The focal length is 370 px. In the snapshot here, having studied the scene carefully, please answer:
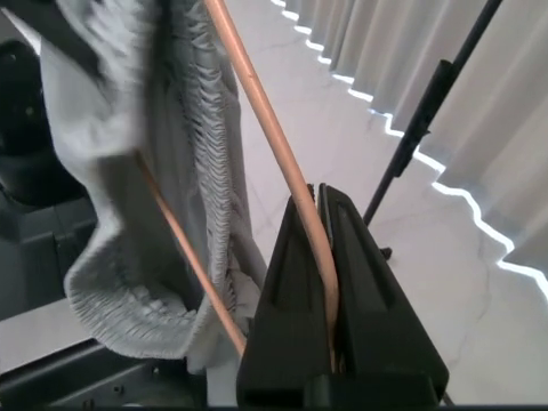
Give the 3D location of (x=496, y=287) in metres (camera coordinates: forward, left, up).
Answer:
(1.284, -0.794, -0.292)

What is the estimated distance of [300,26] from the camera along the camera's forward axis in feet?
7.70

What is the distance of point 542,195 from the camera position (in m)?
1.25

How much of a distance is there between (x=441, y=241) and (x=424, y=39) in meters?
0.86

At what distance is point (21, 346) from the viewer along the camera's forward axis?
329mm

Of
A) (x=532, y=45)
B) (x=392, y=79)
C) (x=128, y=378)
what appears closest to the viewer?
(x=128, y=378)

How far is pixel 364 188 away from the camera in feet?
4.97

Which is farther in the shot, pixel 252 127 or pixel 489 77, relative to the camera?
pixel 252 127

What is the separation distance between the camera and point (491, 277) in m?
1.31

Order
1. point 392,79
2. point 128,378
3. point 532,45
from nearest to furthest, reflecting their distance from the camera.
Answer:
point 128,378
point 532,45
point 392,79

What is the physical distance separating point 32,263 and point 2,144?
121 mm

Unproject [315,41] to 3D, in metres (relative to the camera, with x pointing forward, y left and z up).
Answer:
(2.214, -0.250, 0.989)

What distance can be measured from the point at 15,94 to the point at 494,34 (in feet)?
4.75

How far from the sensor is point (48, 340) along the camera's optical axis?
334 millimetres

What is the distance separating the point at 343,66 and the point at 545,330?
1.53 m

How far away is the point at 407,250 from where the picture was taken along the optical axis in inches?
52.73

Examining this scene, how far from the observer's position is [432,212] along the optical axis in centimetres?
147.8

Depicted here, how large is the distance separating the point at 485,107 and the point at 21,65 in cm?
146.0

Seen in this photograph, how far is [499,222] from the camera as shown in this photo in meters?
1.42

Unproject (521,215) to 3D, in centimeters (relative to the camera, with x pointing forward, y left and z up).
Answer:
(134.1, -92.5, -3.6)

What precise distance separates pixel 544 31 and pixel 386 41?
2.356 feet

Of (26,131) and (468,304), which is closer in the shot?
(26,131)
